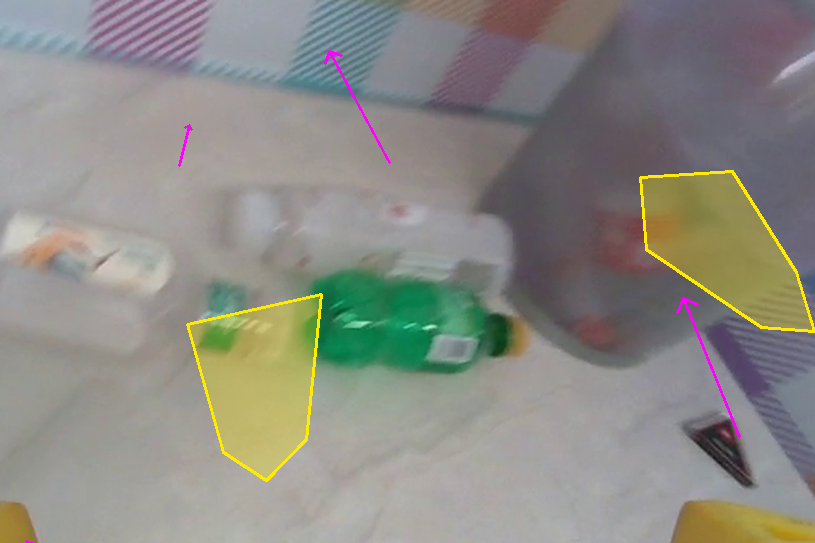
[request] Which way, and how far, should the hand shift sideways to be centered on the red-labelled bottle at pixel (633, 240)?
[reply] right: 19.3 centimetres
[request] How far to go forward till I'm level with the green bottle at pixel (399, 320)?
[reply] 27.0 centimetres
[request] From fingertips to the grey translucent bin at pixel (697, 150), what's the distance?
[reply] 35.0 centimetres
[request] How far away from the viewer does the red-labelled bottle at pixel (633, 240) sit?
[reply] 42.8 centimetres
